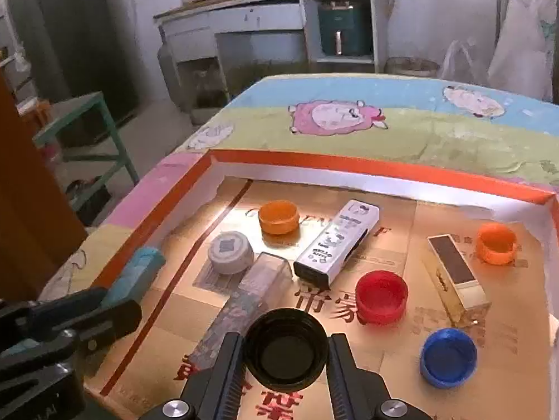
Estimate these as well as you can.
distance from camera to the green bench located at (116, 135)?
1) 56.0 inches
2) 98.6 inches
1
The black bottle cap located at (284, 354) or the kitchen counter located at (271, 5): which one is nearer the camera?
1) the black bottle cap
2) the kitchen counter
1
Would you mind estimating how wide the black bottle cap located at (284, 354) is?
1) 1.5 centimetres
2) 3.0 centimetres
2
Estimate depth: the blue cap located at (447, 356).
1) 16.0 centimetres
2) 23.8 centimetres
1
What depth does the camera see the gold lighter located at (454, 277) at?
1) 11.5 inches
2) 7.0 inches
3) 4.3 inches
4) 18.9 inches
2
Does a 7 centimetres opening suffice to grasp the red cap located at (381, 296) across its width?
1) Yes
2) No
1
